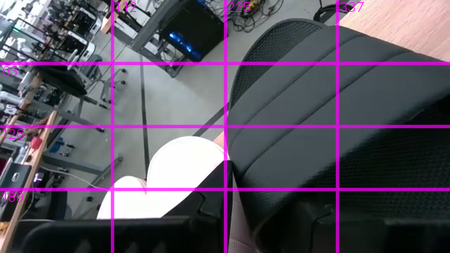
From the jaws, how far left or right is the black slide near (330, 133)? right: 26 millimeters
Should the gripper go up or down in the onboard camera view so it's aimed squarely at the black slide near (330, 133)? up
